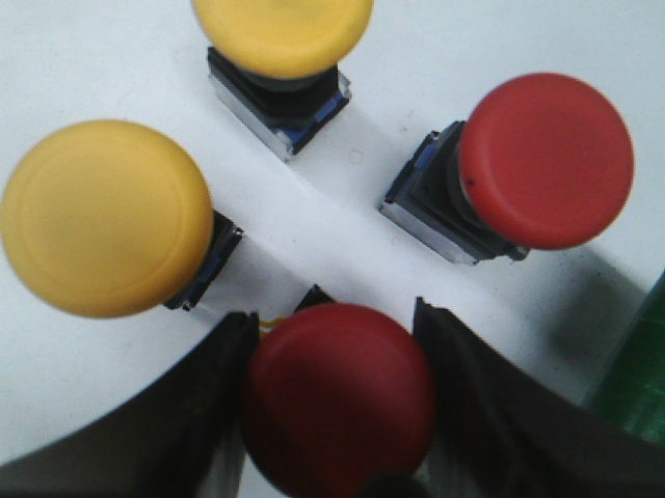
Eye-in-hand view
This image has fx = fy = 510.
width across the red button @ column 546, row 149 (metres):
0.037
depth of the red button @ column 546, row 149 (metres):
0.107
